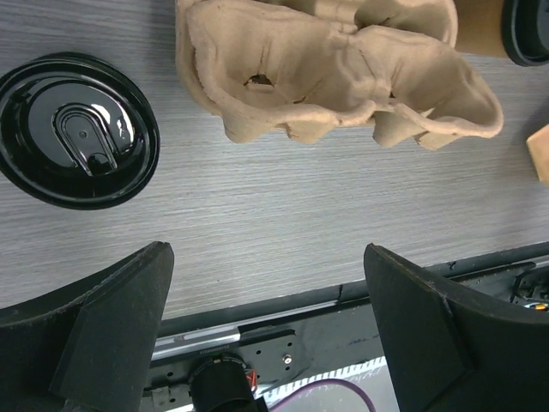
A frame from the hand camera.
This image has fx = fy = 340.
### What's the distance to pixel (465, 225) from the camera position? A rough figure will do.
46 cm

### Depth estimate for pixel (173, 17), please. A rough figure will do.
25 cm

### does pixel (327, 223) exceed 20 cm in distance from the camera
Yes

